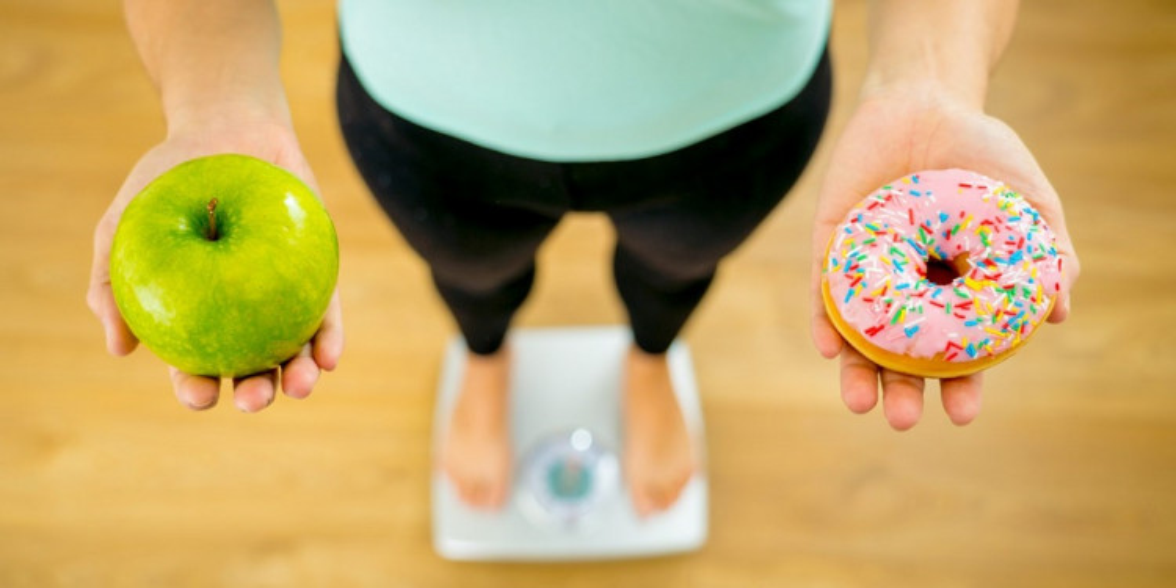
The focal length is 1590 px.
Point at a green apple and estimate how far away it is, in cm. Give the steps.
Pixel: (225, 265)
Edges: (115, 295), (334, 235)
Apparent size = sqrt((334 - 115)^2 + (295 - 235)^2) = 227 px
Real size: about 8.0 cm
Depth = focal length * real size / apparent size = 1590 * 8.0 / 227 = 56.0 cm
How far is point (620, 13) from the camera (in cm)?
53.4
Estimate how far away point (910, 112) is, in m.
0.611
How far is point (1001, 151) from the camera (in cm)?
60.5
